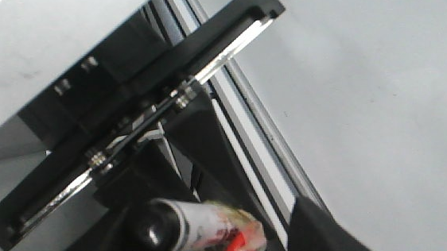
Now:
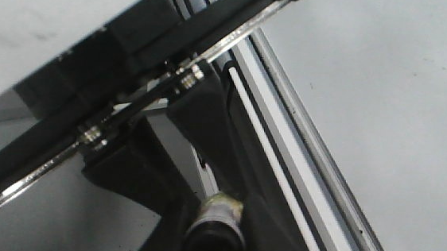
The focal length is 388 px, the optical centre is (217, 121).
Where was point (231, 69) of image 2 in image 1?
[213, 100]
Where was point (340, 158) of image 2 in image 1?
[316, 180]
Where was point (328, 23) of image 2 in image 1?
[295, 57]
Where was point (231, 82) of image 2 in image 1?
[213, 112]
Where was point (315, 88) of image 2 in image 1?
[289, 116]
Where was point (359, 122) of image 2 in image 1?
[330, 146]
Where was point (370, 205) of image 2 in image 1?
[346, 222]
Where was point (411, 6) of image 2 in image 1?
[363, 41]
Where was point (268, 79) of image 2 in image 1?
[247, 108]
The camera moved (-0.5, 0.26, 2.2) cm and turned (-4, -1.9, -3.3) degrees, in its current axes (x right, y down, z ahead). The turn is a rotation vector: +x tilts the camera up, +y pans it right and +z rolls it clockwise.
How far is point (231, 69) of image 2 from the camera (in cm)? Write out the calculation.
In image 1: (213, 100)
Lens distortion: small
With the camera's turn undone = (213, 100) rotated by (4, 1.9, 3.3) degrees = (228, 73)
Disparity in y = 73 − 69 = 4 px, too small to triangulate
Estimated depth ≈ 54.3 cm
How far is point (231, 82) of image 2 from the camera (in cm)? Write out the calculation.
In image 1: (213, 112)
Lens distortion: small
With the camera's turn undone = (213, 112) rotated by (4, 1.9, 3.3) degrees = (227, 85)
Disparity in x = 227 − 231 = -4 px, too small to triangulate
Estimated depth ≈ 55.6 cm
